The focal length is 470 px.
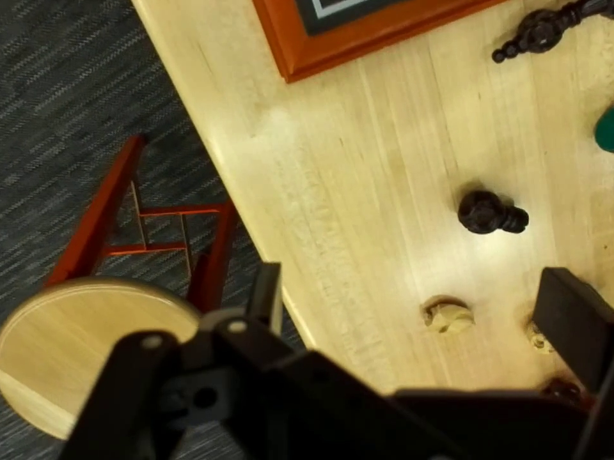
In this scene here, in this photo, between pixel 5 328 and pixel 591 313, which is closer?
pixel 591 313

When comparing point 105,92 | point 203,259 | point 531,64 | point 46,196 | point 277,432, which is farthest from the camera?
point 46,196

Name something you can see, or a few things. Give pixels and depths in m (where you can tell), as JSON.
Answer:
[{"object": "pale wood table", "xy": [357, 167], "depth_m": 0.270}, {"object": "stool", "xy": [100, 345]}, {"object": "small dark pawn", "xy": [487, 211], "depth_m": 0.266}]

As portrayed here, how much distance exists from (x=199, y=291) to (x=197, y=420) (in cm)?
84.4

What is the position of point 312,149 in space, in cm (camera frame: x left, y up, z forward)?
(-0.3, 4.5, 26.4)

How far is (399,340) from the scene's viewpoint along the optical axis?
331 mm

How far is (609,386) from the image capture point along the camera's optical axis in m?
0.09

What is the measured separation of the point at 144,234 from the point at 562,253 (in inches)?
43.68

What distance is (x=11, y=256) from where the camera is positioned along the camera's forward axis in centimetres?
134.5

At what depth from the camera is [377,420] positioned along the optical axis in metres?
0.08

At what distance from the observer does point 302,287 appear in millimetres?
306

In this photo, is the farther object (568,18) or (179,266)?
(179,266)

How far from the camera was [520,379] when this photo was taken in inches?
14.16

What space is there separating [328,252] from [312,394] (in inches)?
8.31

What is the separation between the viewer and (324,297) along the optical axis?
310mm

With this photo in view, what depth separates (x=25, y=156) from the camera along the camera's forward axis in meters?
1.23

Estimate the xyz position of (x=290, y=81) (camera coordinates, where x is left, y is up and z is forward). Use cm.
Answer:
(0.8, 7.5, 23.7)

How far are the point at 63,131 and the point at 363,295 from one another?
114.1 cm
